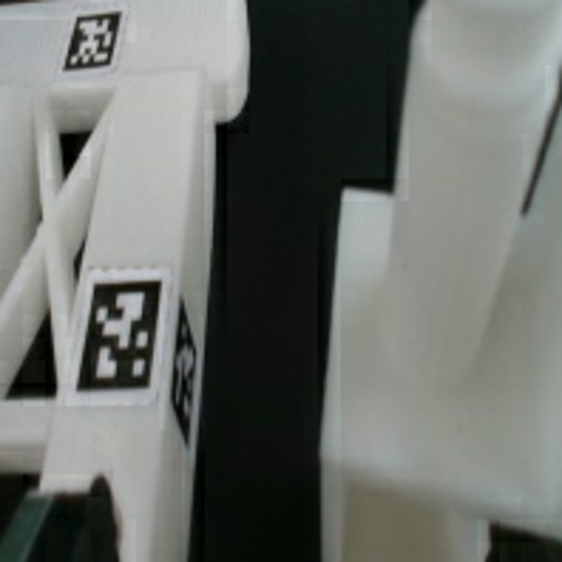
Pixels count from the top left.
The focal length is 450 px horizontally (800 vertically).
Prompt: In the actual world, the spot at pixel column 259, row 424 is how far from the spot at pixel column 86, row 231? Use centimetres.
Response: 7.6

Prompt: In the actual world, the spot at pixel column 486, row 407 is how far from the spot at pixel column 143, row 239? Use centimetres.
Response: 10.0

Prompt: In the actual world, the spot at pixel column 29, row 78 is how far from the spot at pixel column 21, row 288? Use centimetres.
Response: 6.1

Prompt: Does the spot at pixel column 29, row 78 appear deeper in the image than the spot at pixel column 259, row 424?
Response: Yes.

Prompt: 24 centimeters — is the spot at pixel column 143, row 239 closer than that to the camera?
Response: Yes.

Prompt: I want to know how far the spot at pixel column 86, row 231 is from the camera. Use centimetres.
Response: 16.3

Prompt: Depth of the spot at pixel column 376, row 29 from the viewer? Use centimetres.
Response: 20.5

